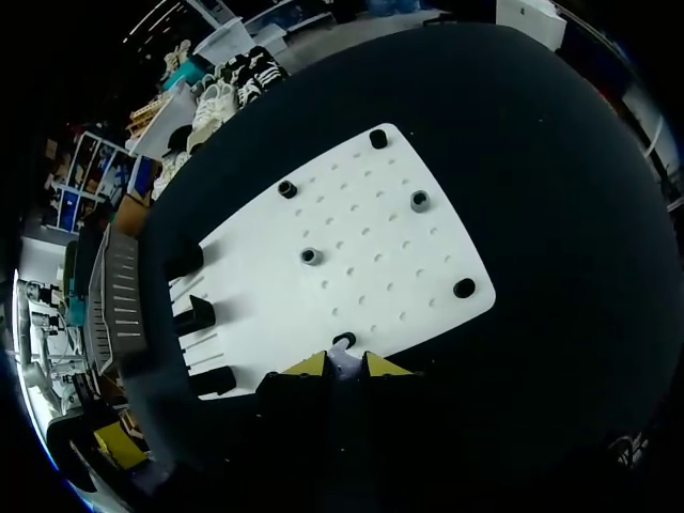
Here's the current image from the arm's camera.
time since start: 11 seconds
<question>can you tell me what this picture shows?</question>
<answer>a wide fisheye view of a gripper with yellow tips over a white board with rows of small dimples and some black and grey cylinders on it, with shoes, bins and shelves in the background.</answer>
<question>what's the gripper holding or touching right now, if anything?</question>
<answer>a small whitish piece between its tips</answer>
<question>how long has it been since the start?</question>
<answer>it's been 11 seconds since the start.</answer>
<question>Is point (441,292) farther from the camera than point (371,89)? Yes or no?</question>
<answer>no</answer>
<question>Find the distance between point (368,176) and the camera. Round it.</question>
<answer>about 15cm</answer>
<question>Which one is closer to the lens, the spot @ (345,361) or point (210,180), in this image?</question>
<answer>the spot @ (345,361)</answer>
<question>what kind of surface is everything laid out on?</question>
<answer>it's all on a dark, plain surface that looks like a covered table.</answer>
